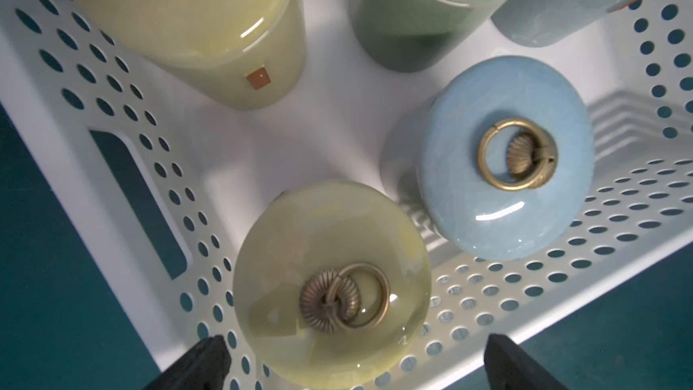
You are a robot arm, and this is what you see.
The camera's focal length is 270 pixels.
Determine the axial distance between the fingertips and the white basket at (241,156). 103 mm
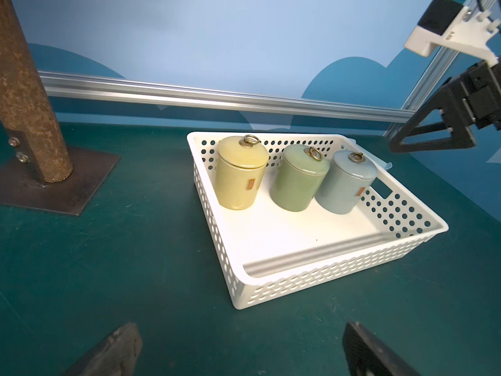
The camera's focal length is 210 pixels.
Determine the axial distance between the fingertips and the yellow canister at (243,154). 236 mm
